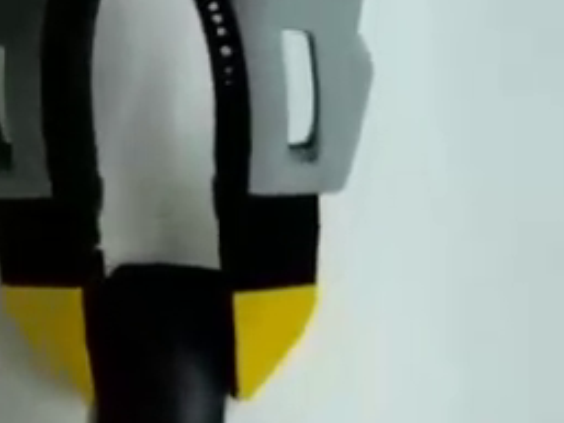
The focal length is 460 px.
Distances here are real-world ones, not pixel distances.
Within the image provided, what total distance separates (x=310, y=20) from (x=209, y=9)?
0.068 feet

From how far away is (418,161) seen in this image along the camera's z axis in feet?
0.614

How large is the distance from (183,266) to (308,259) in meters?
0.048

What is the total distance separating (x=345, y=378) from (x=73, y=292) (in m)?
0.095

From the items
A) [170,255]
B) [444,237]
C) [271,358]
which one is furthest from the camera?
[444,237]

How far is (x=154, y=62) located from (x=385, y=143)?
0.098 metres

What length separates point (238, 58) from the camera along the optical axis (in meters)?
0.090

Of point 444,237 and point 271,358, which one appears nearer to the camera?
point 271,358

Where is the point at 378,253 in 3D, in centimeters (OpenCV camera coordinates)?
(3.6, 1.4, 16.9)

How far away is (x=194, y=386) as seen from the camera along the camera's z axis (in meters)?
0.129

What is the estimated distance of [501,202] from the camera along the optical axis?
0.190 metres

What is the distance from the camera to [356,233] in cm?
17.0

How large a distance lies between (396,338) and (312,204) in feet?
0.260

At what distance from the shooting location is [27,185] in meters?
0.091

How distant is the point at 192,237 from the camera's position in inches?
6.18

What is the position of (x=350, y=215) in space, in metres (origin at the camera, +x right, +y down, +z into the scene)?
(0.025, 0.001, 0.172)

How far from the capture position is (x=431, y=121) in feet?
0.643

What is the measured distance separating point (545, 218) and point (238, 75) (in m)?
0.169

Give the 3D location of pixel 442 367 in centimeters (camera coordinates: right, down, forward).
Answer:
(6.2, 5.4, 16.0)

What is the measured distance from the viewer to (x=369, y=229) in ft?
0.564

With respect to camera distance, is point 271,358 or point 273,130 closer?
point 273,130

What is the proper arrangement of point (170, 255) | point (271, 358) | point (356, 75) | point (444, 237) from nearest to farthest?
point (356, 75), point (271, 358), point (170, 255), point (444, 237)

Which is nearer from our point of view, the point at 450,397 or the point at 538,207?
the point at 450,397
